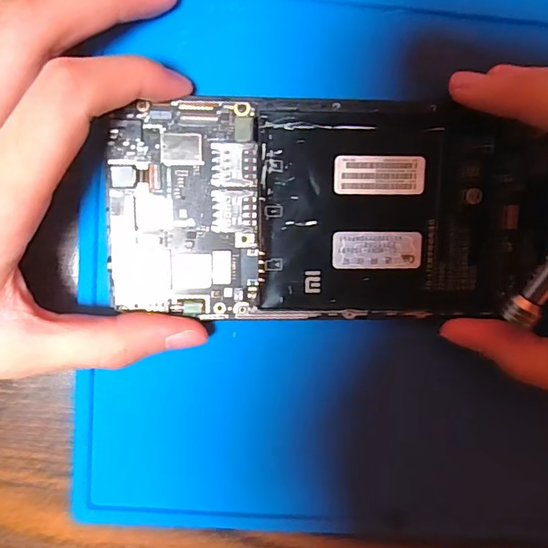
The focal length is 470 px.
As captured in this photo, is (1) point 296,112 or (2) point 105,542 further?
(2) point 105,542

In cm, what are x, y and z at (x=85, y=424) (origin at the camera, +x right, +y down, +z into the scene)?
(-6.7, 5.4, 16.8)

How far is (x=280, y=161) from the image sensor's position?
0.503 ft

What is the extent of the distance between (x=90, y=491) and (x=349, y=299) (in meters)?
0.118

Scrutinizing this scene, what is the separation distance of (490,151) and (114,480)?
17.8cm

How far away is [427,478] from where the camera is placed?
0.185m

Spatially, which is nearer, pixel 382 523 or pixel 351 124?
pixel 351 124

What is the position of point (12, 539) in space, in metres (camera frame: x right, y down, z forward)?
(-0.098, 0.099, 0.177)

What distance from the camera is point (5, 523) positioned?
0.578 feet

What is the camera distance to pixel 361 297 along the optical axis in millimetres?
162

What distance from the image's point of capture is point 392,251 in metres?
0.160

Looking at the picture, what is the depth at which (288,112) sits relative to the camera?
15.0 cm

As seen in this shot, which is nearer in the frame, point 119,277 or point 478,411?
point 119,277

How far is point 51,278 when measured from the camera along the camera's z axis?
0.534 feet

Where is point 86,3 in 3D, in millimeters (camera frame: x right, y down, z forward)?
(-51, -73, 126)

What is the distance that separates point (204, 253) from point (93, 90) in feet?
0.189

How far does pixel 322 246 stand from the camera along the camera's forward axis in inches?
6.26

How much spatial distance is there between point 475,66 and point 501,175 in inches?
1.46

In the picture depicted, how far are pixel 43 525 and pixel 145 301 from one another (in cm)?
9.8

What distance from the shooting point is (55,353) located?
0.470ft

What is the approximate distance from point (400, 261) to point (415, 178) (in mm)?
28
